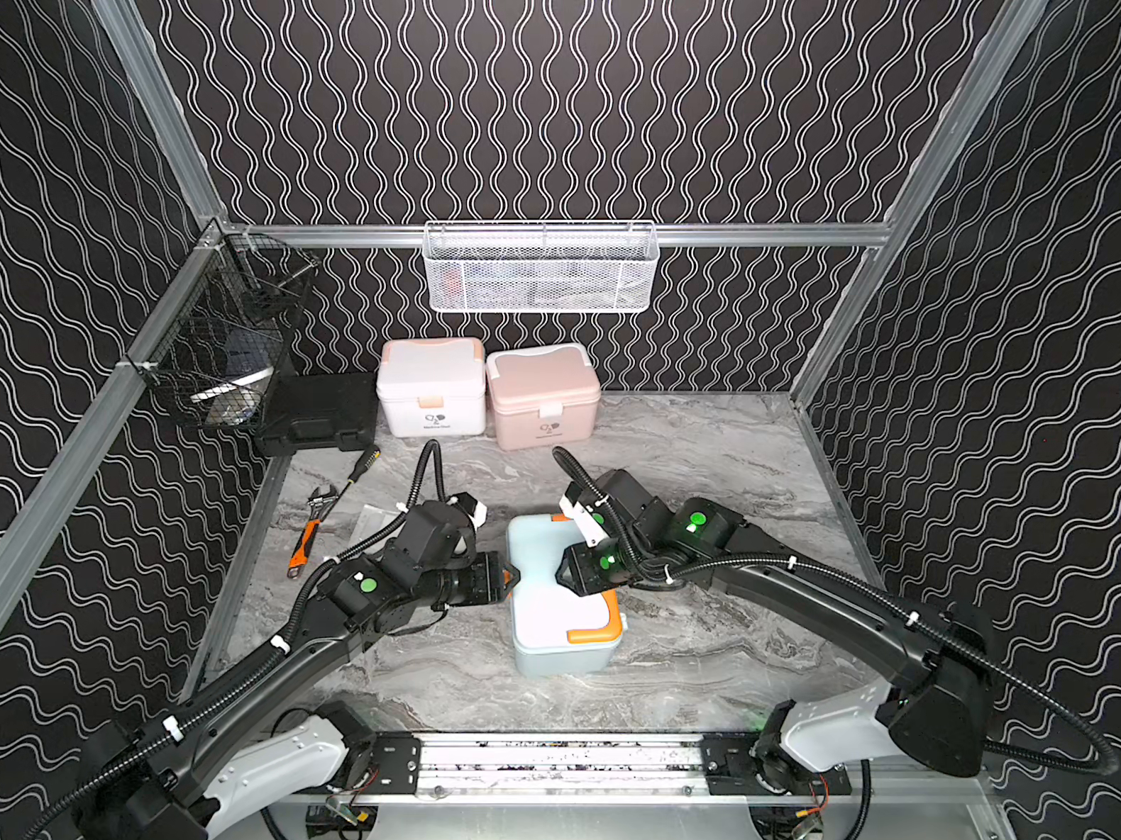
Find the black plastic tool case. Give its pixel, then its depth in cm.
(307, 412), 113.2 cm
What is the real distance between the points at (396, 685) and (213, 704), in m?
0.445
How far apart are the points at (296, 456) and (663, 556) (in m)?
0.857
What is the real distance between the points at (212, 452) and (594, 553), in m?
0.714
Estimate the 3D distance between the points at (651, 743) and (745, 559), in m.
0.457
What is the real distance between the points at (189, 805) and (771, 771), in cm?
64.0
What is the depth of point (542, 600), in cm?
76.0
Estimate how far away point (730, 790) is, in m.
0.738
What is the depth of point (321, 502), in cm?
103.3
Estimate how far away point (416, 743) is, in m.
0.777
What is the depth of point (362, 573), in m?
0.546
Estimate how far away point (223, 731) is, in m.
0.430
